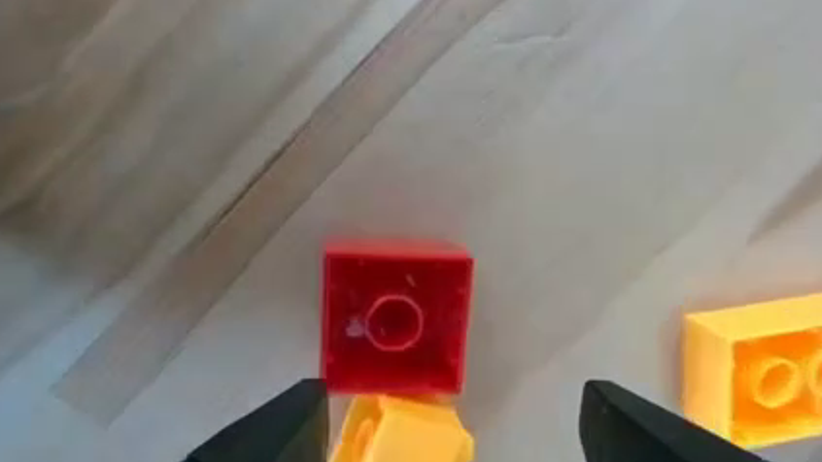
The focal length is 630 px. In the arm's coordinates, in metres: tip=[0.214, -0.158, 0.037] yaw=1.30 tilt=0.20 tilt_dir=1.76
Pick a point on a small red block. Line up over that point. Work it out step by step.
Small red block: at (397, 284)
Where the gripper would land: (429, 351)
Offset right in the picture: about -0.007 m
Offset up in the picture: about 0.016 m
Picture right, in the arm's axes = (cos(yaw), sin(yaw)) = (cos(1.30), sin(1.30)) = (0.267, 0.964)
Picture up, in the arm's axes = (-sin(yaw), cos(yaw)) = (-0.964, 0.267)
Move = offset right * picture right + offset up * picture up = -0.007 * (0.267, 0.964) + 0.016 * (-0.964, 0.267) = (-0.017, -0.002) m
New position = tip + move = (0.214, -0.158) + (-0.017, -0.002) = (0.197, -0.160) m
Distance to move = sqrt((-0.017)^2 + (-0.002)^2) = 0.017 m
Lined up already (within 0.02 m)? 0.017 < 0.02, so yes
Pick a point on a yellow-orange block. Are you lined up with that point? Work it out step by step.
Yellow-orange block: at (813, 365)
Where the gripper would land: (429, 351)
Offset right in the picture: about 0.098 m
Offset up in the picture: about -0.010 m
Picture right, in the arm's axes = (cos(yaw), sin(yaw)) = (cos(1.30), sin(1.30)) = (0.267, 0.964)
Picture up, in the arm's axes = (-sin(yaw), cos(yaw)) = (-0.964, 0.267)
Move = offset right * picture right + offset up * picture up = 0.098 * (0.267, 0.964) + (-0.010) * (-0.964, 0.267) = (0.036, 0.092) m
New position = tip + move = (0.214, -0.158) + (0.036, 0.092) = (0.250, -0.066) m
Distance to move = sqrt(0.036^2 + 0.092^2) = 0.099 m
Lined up (within 0.02 m)? 0.099 >= 0.02, so no
